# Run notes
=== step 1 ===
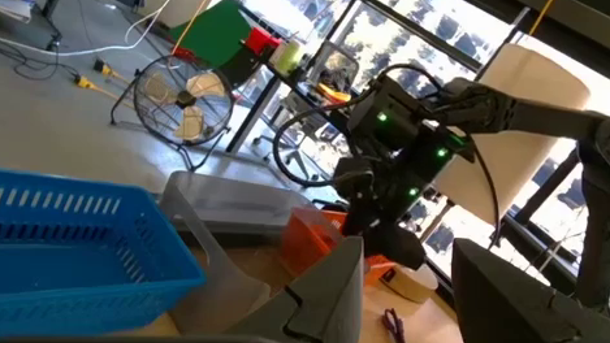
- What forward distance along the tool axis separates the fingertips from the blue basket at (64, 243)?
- ~18.9 centimeters.
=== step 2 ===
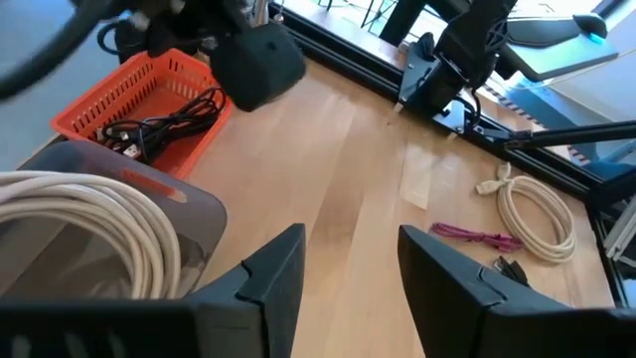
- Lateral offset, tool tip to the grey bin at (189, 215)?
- 11.0 centimeters left.
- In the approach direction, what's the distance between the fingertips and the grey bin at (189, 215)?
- ~12.3 centimeters.
